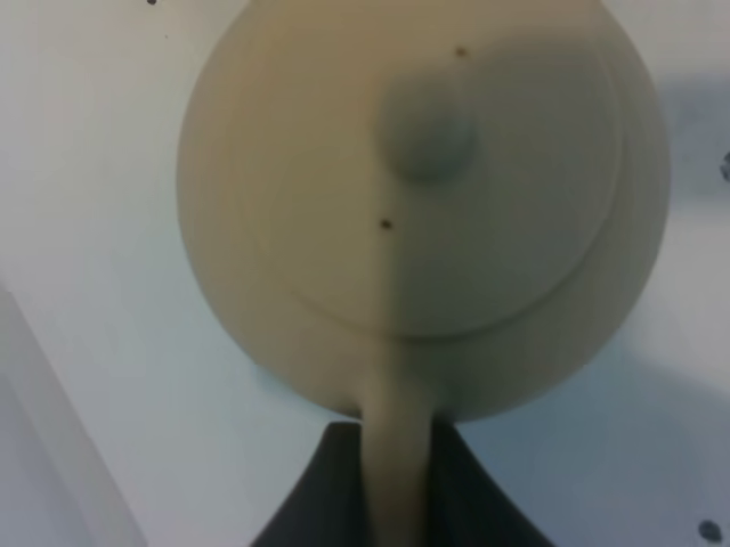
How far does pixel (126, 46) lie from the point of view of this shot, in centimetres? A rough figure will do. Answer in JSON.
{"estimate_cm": 27}
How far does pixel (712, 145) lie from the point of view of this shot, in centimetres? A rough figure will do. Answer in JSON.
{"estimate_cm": 17}
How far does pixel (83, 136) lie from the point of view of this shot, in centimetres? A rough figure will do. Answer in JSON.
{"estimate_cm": 30}
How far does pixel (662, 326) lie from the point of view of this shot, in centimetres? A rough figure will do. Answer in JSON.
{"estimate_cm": 19}
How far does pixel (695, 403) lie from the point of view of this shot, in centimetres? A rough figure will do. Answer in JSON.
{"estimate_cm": 19}
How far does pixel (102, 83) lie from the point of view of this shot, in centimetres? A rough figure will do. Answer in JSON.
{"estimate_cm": 29}
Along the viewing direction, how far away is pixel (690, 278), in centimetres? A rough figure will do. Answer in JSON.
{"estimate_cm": 18}
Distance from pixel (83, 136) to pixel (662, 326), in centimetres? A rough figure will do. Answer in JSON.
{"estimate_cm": 24}
